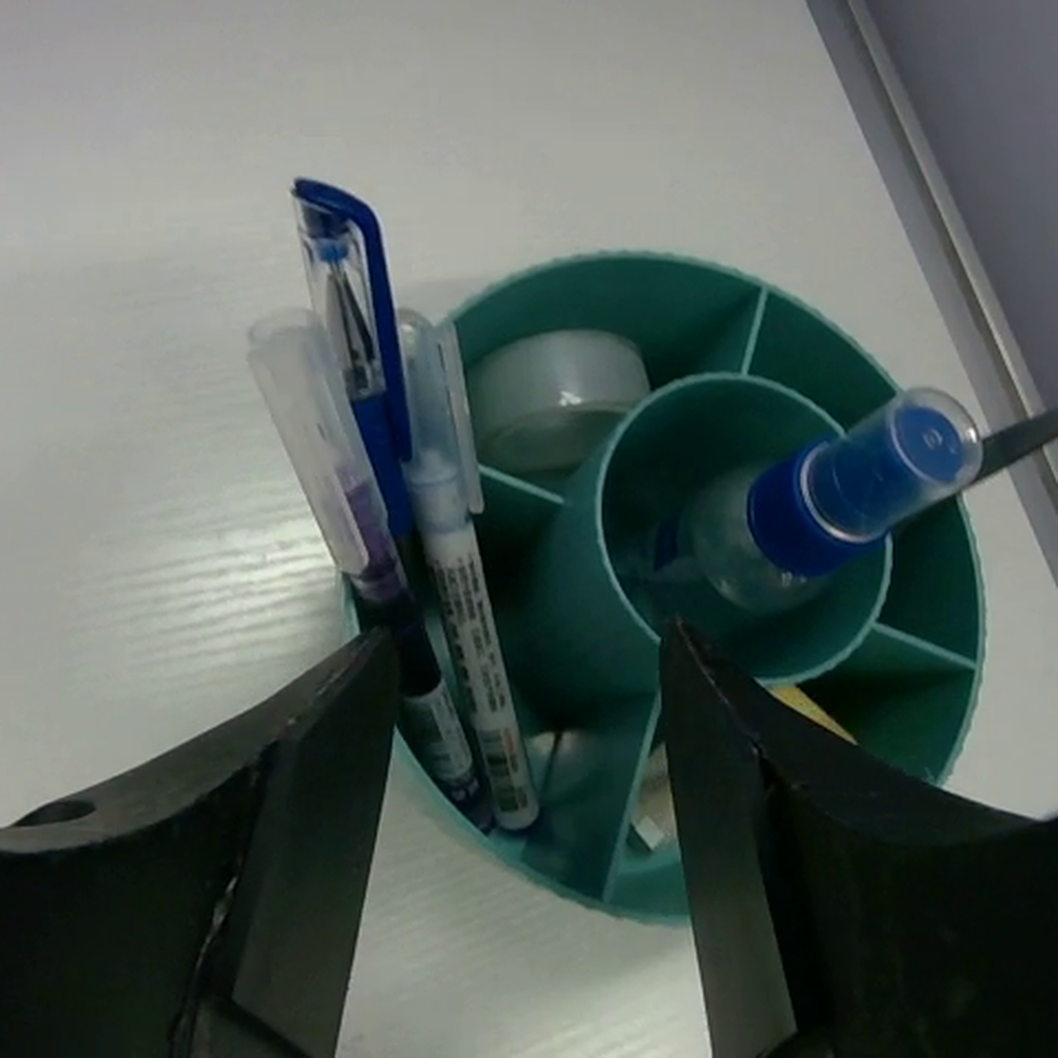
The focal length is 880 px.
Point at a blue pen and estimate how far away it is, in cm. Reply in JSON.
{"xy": [340, 232], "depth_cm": 13.8}
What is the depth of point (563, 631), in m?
0.19
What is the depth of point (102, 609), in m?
0.24
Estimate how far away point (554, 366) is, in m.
0.21
